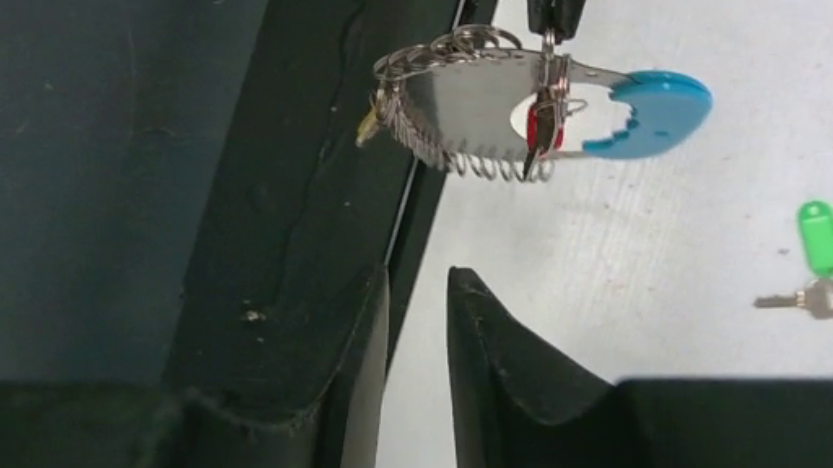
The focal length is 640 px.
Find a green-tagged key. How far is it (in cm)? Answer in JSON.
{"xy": [817, 220], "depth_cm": 40.5}
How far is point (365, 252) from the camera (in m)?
0.438
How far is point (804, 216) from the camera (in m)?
0.406
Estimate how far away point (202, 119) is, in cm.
45.8
